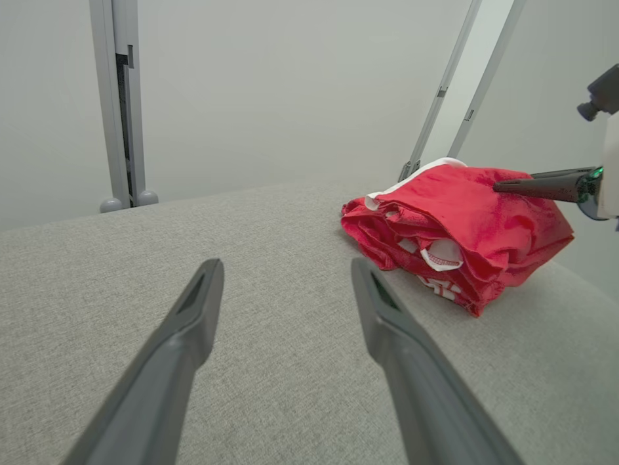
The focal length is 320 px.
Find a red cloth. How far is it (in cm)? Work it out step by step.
Position in the image: (509, 229)
Edges: (417, 176), (505, 286)
Apparent size = √((505 - 417)² + (286 - 176)²) = 141 px
True size ≈ 13.9 cm
Distance = focal length · true size / apparent size = 320 · 13.9 / 141 = 31.5 cm
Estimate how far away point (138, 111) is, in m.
0.57
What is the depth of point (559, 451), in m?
0.21
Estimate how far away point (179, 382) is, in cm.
6.8
